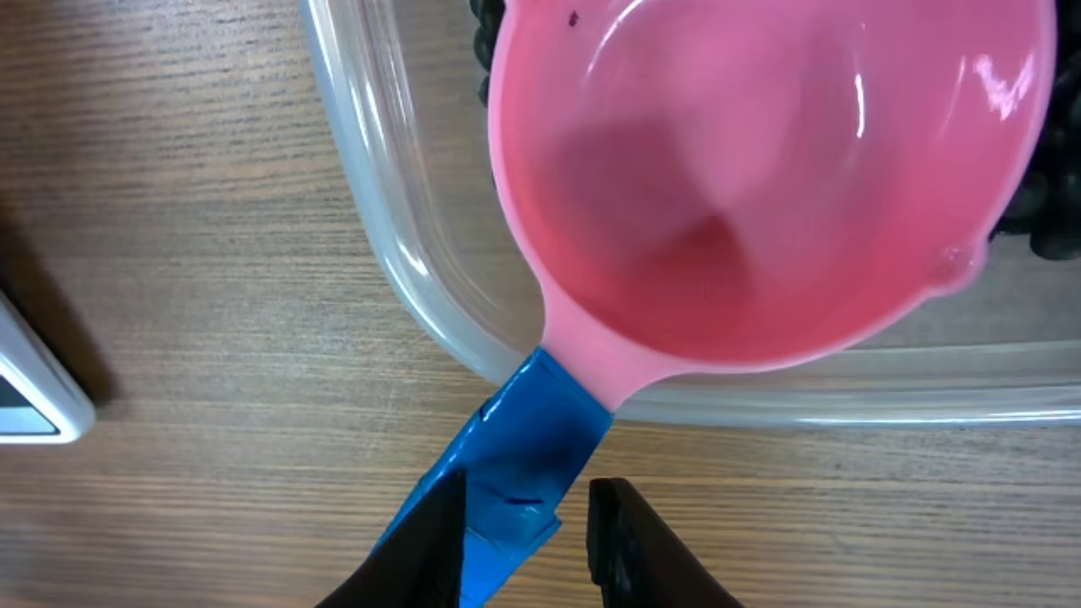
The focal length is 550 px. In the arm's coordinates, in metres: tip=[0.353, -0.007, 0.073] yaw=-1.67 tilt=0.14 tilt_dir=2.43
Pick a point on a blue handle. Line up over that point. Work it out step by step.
Blue handle: pixel (524, 446)
Spot straight below the gripper: (533, 503)
Gap right in the picture ≈ -0.002 m
Gap up in the picture ≈ 0.011 m
Picture right, in the arm's axes = (cos(yaw), sin(yaw)) = (cos(-1.67), sin(-1.67)) = (-0.099, -0.995)
Picture up, in the arm's axes = (-sin(yaw), cos(yaw)) = (0.995, -0.099)
Move = gap right · picture right + gap up · picture up = -0.002 · (-0.099, -0.995) + 0.011 · (0.995, -0.099) = (0.011, 0.001) m
Goal = tip + move = (0.353, -0.007) + (0.011, 0.001) = (0.364, -0.006) m
Length of the move = √(0.011² + 0.001²) = 0.011 m
Lined up already (within 0.02 m)? 0.011 < 0.02, so yes
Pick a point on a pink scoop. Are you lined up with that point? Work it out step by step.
Pink scoop: pixel (760, 151)
Spot straight below the gripper: (533, 503)
Gap right in the picture ≈ 0.045 m
Gap up in the picture ≈ 0.047 m
Picture right, in the arm's axes = (cos(yaw), sin(yaw)) = (cos(-1.67), sin(-1.67)) = (-0.099, -0.995)
Picture up, in the arm's axes = (-sin(yaw), cos(yaw)) = (0.995, -0.099)
Move = gap right · picture right + gap up · picture up = 0.045 · (-0.099, -0.995) + 0.047 · (0.995, -0.099) = (0.042, -0.049) m
Goal = tip + move = (0.353, -0.007) + (0.042, -0.049) = (0.395, -0.056) m
Length of the move = √(0.042² + (-0.049)²) = 0.065 m
Lined up (within 0.02 m)? 0.065 ≥ 0.02, so no
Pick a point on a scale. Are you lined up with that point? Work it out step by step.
Scale: pixel (46, 407)
Spot straight below the gripper: (533, 503)
Gap right in the picture ≈ -0.188 m
Gap up in the picture ≈ -0.059 m, ignoring height (the point only appears above the landing spot because of the viewpoint)
Picture right, in the arm's axes = (cos(yaw), sin(yaw)) = (cos(-1.67), sin(-1.67)) = (-0.099, -0.995)
Picture up, in the arm's axes = (-sin(yaw), cos(yaw)) = (0.995, -0.099)
Move = gap right · picture right + gap up · picture up = -0.188 · (-0.099, -0.995) + (-0.059) · (0.995, -0.099) = (-0.040, 0.193) m
Goal = tip + move = (0.353, -0.007) + (-0.040, 0.193) = (0.313, 0.186) m
Length of the move = √((-0.040)² + 0.193²) = 0.197 m
Lined up (within 0.02 m)? 0.197 ≥ 0.02, so no
